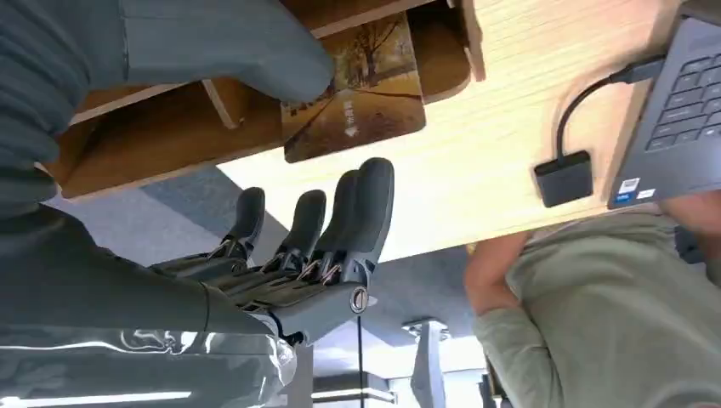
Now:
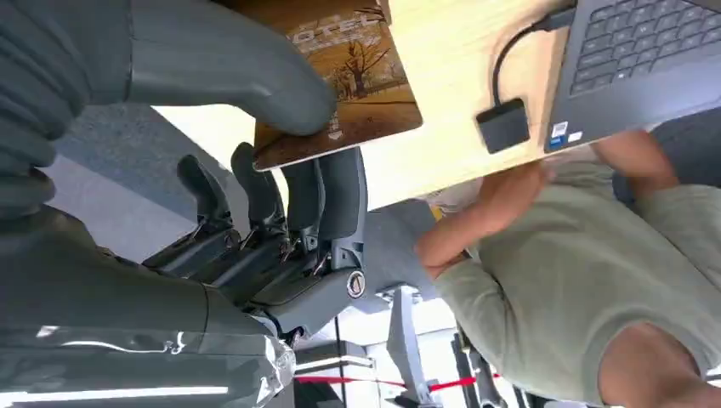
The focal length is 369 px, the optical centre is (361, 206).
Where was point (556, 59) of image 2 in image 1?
[634, 112]
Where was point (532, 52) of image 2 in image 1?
[606, 104]
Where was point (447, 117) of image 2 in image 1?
[502, 167]
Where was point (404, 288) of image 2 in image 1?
[432, 323]
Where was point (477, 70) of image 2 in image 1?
[540, 120]
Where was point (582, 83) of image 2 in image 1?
[662, 138]
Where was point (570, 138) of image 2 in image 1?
[640, 195]
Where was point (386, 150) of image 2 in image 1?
[432, 197]
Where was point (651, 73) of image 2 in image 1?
out of view
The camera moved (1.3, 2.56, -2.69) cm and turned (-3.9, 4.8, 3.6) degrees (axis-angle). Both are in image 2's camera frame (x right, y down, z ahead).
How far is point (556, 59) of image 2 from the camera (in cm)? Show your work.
Same point in image 1: (634, 112)
Lens distortion: small
Without the rotation = (634, 112) rotated by (3.9, -4.8, -3.6) degrees = (587, 75)
Disparity in x = 587 - 556 = 31 px
Pixels from centre = 587 - 361 = 226 px
Depth = (focal length * move right - pixels from centre * move ahead) / disparity = (369 * 1.3 - 226 * (-2.69)) / 31 = (479.7 - (-607.94)) / 31 = 1087.64 / 31 = 35.1 cm
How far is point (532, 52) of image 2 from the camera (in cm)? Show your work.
Same point in image 1: (606, 104)
Lens distortion: small
Without the rotation = (606, 104) rotated by (3.9, -4.8, -3.6) degrees = (561, 68)
Disparity in x = 561 - 532 = 29 px
Pixels from centre = 561 - 361 = 200 px
Depth = (focal length * move right - pixels from centre * move ahead) / disparity = (369 * 1.3 - 200 * (-2.69)) / 29 = (479.7 - (-538)) / 29 = 1017.7 / 29 = 35.1 cm
